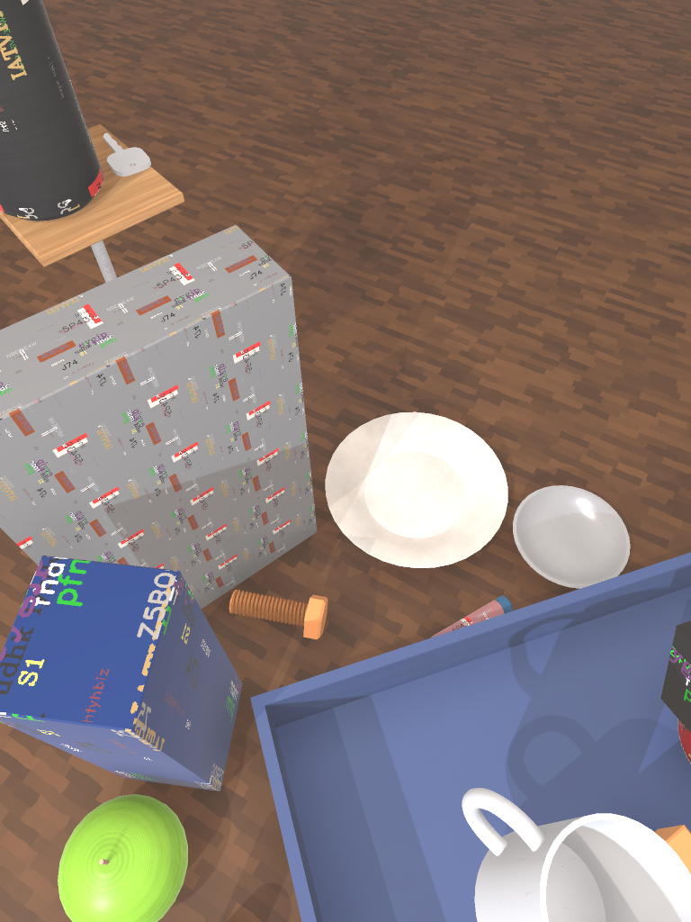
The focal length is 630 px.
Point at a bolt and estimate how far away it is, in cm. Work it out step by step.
Location: (282, 610)
Endpoints: (229, 601), (325, 618)
Size in the image = sqrt((325 - 229)**2 + (618 - 601)**2) = 97 px
True size ~ 8.0 cm
Depth = focal length * true size / size in the image = 630 * 8.0 / 97 = 52.0 cm
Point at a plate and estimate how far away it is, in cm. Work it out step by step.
Location: (417, 490)
Endpoints: (326, 490), (507, 490)
Size in the image = 507 - 326 = 181 px
True size ~ 16.4 cm
Depth = focal length * true size / size in the image = 630 * 16.4 / 181 = 57.1 cm
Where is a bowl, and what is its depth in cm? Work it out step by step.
Location: (570, 536)
Endpoints: (520, 552), (620, 518)
Size in the image = sqrt((620 - 520)**2 + (552 - 518)**2) = 106 px
True size ~ 9.4 cm
Depth = focal length * true size / size in the image = 630 * 9.4 / 106 = 55.9 cm
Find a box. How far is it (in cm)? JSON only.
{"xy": [121, 673], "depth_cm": 28.6}
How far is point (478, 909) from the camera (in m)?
0.36
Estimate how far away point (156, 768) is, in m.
0.38
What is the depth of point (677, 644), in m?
0.41
